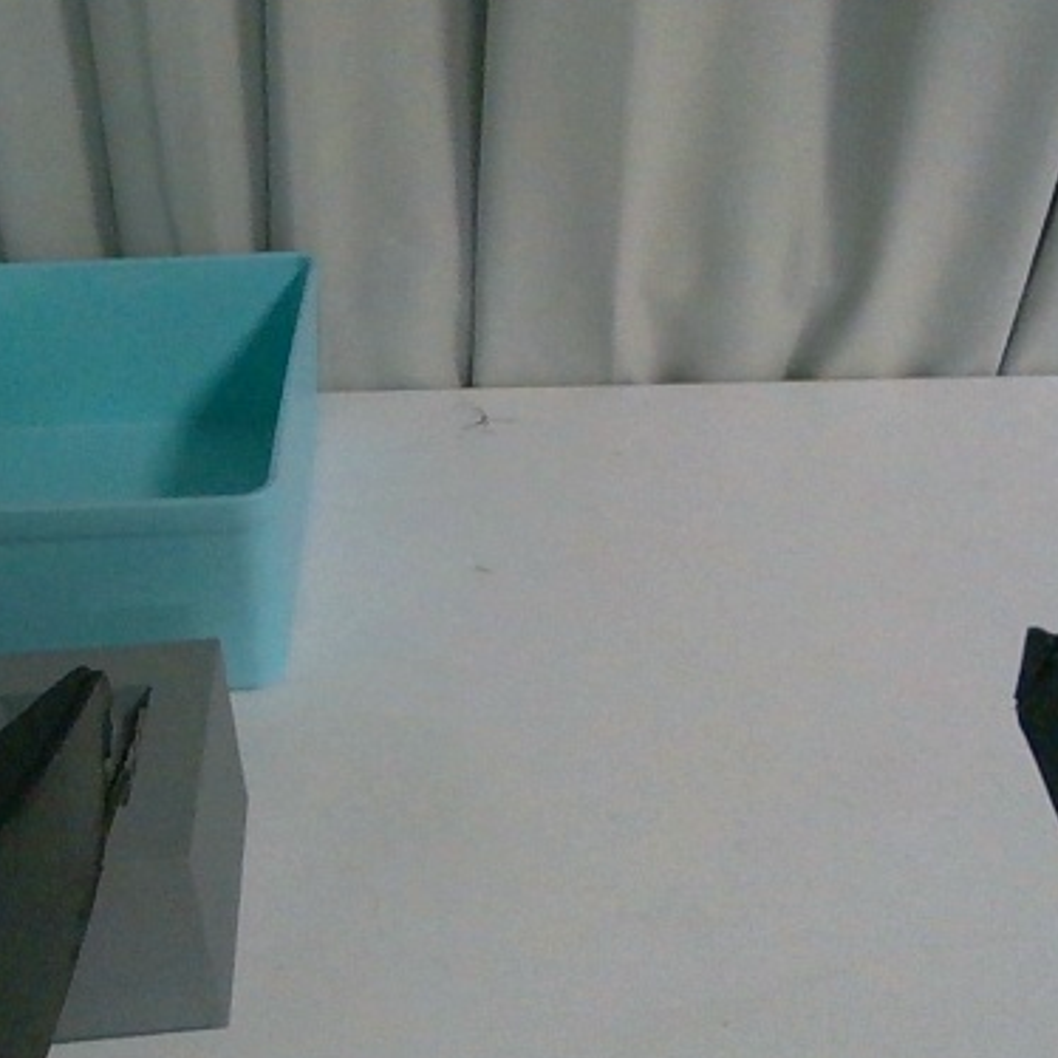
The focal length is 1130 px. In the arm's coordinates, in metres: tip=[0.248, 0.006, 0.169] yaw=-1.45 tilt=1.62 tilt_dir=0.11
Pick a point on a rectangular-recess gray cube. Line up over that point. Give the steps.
Rectangular-recess gray cube: at (157, 963)
Spot straight below the gripper: below the image
Gap right in the image ≈ -0.094 m
Gap up in the image ≈ 0.138 m
Image right, in the arm's axes = (cos(yaw), sin(yaw)) = (cos(-1.45), sin(-1.45)) = (0.121, -0.993)
Image up, in the arm's axes = (-sin(yaw), cos(yaw)) = (0.993, 0.121)
Move = gap right × image right + gap up × image up = -0.094 × (0.121, -0.993) + 0.138 × (0.993, 0.121) = (0.126, 0.110) m
Goal = tip + move = (0.248, 0.006) + (0.126, 0.110) = (0.374, 0.116) m
Distance to move = √(0.126² + 0.110²) = 0.167 m
Lined up to begin with (within 0.02 m)? 0.167 ≥ 0.02, so no
